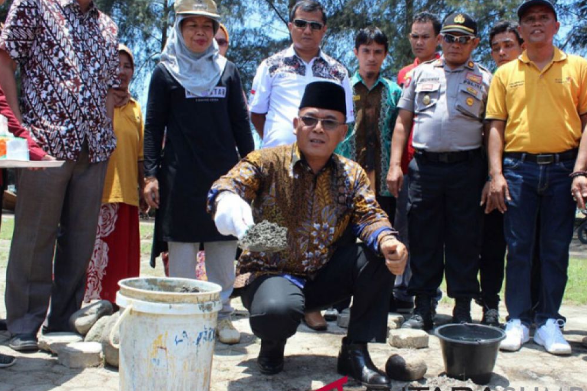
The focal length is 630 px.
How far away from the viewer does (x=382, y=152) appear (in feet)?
17.2

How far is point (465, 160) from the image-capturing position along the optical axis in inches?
179

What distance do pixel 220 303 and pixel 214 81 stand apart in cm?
196

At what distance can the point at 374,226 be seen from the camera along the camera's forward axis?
11.0ft

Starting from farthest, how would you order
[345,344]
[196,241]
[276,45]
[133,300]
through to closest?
[276,45] > [196,241] > [345,344] > [133,300]

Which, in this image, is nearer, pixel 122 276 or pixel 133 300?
pixel 133 300

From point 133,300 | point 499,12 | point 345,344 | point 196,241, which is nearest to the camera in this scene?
point 133,300

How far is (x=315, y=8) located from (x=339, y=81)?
572 mm

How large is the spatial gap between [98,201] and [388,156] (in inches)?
93.8

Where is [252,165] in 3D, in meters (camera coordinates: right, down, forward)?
(-0.22, -0.16, 3.38)

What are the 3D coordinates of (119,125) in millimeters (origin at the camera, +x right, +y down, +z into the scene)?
(-1357, -546, 4944)

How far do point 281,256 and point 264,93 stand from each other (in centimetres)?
163

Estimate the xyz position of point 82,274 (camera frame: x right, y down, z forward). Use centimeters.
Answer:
(-136, 51, 406)

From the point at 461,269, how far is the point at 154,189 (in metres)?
2.26

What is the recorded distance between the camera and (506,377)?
11.7 ft

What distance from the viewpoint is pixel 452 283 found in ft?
15.0

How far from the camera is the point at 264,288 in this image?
3271mm

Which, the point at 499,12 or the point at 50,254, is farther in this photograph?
the point at 499,12

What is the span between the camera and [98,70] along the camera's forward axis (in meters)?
4.00

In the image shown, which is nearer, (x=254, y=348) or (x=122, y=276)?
(x=254, y=348)

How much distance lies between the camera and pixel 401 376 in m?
3.38

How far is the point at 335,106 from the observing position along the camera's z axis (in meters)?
3.40

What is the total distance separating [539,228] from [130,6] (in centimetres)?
1645
